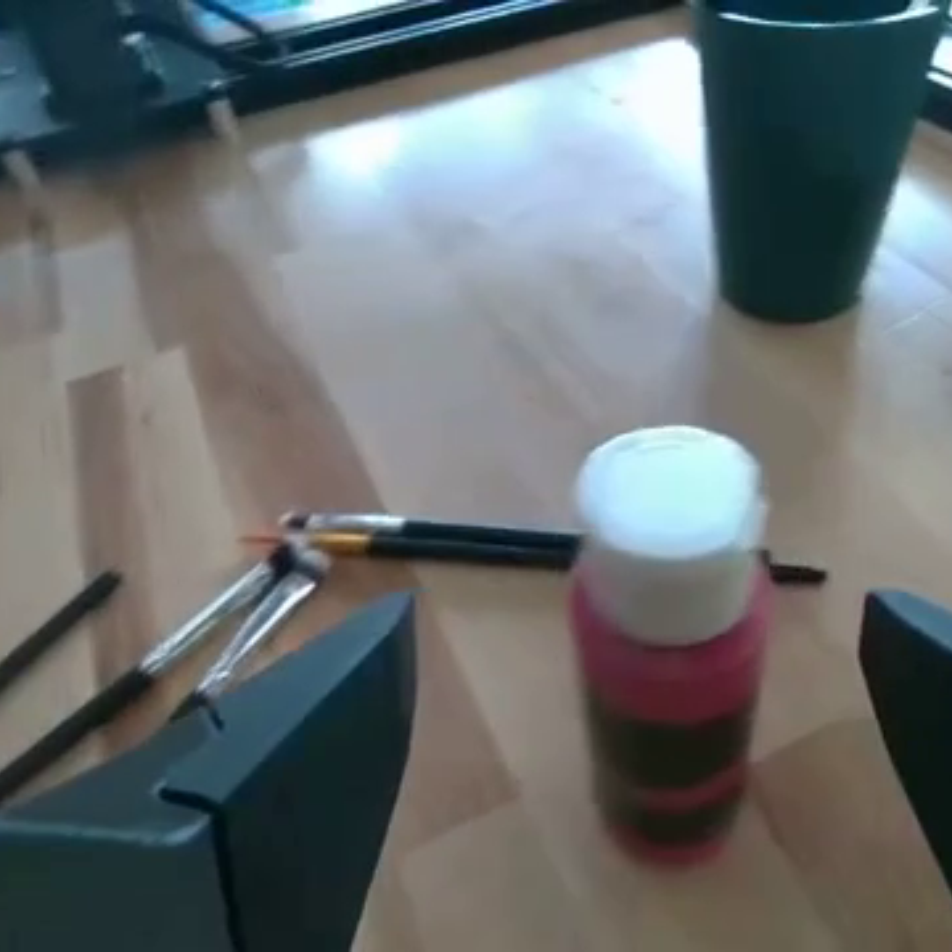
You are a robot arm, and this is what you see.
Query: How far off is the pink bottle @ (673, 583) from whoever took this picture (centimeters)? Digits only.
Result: 11.8
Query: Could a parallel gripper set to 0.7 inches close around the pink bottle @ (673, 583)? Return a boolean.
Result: false
